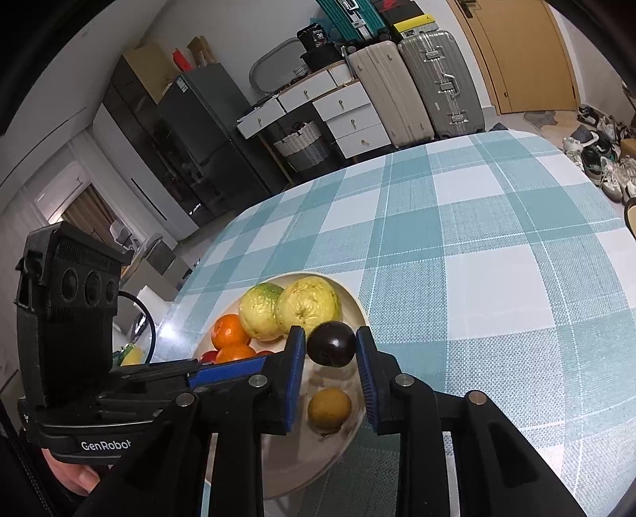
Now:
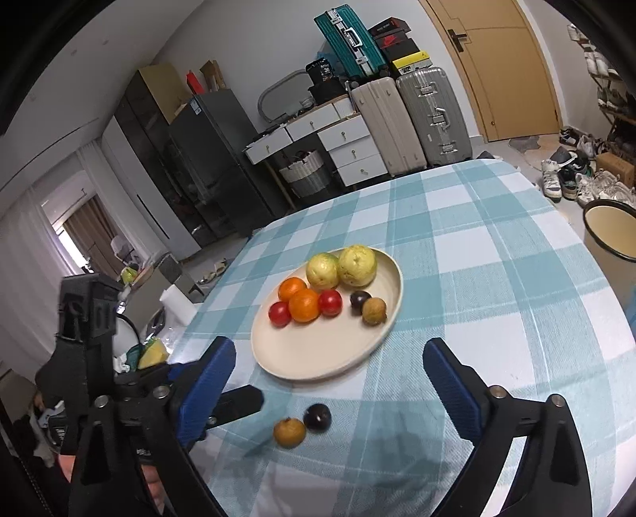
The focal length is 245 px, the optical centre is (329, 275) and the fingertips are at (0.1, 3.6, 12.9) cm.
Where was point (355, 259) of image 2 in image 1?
[298, 313]
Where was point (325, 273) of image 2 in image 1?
[260, 323]
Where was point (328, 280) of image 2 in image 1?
[265, 332]
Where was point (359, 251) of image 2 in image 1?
[306, 296]
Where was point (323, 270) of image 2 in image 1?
[257, 318]
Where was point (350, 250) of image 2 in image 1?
[291, 293]
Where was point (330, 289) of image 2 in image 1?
[272, 340]
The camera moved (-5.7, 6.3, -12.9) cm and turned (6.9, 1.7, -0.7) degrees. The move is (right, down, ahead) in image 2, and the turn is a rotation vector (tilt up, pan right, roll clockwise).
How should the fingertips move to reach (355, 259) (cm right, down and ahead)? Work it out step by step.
Match in image 1: (298, 313)
Lens distortion: small
Without the rotation = (298, 313) rotated by (-6.9, -1.7, 0.7) degrees = (289, 344)
Disparity in y = 344 - 259 = 85 px
Pixels from centre = 344 - 275 = 69 px
Depth = (focal length × move down - pixels from centre × move ahead) / disparity = (245 × 6.3 - 69 × (-12.9)) / 85 = (1543.5 - (-890.1)) / 85 = 2433.6 / 85 = 28.6 cm
Right of the camera = (x - centre x) × depth / focal length = (355 - 329) × 28.6 / 245 = 3.0 cm
Down from the camera = (y - centre y) × depth / focal length = (259 - 275) × 28.6 / 245 = -1.9 cm
From the fingertips = (right, down, depth) - fingertips = (3.0, -1.9, 28.6) - (0.1, 3.6, 12.9) = (2.9, -5.5, 15.7) cm
Is that point where the fingertips would close? no
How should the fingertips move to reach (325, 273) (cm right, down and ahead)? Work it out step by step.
Match in image 1: (260, 323)
Lens distortion: small
Without the rotation = (260, 323) rotated by (-6.9, -1.7, 0.7) degrees = (249, 354)
Disparity in y = 354 - 273 = 81 px
Pixels from centre = 354 - 275 = 79 px
Depth = (focal length × move down - pixels from centre × move ahead) / disparity = (245 × 6.3 - 79 × (-12.9)) / 81 = (1543.5 - (-1019.1)) / 81 = 2562.6 / 81 = 31.6 cm
Right of the camera = (x - centre x) × depth / focal length = (325 - 329) × 31.6 / 245 = -0.5 cm
Down from the camera = (y - centre y) × depth / focal length = (273 - 275) × 31.6 / 245 = -0.3 cm
From the fingertips = (right, down, depth) - fingertips = (-0.5, -0.3, 31.6) - (0.1, 3.6, 12.9) = (-0.6, -3.9, 18.7) cm
Is that point where the fingertips would close? no
